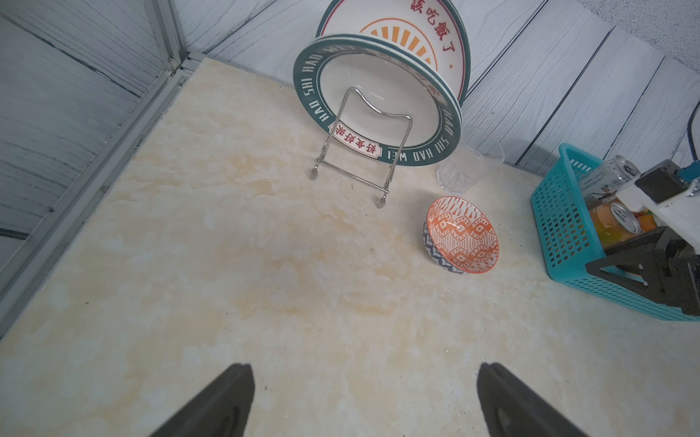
(1) Current distance from fingertips to the cup seen at (458, 172)? Use metres. Digits only.
Solution: 0.39
(2) Tell me whether the turquoise basket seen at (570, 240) is left or right of the end effector.
Solution: right
(3) Is the orange-patterned bowl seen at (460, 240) less than 0.18 metres from the gripper's fingertips?
Solution: no
